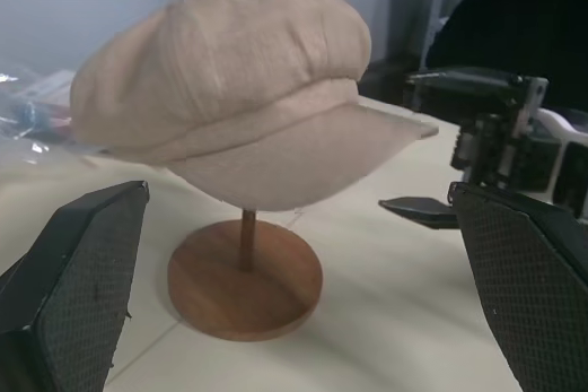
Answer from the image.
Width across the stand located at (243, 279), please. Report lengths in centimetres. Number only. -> 13.4
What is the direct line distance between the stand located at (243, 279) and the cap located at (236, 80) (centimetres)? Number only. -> 21.3
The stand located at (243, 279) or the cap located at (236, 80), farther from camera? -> stand
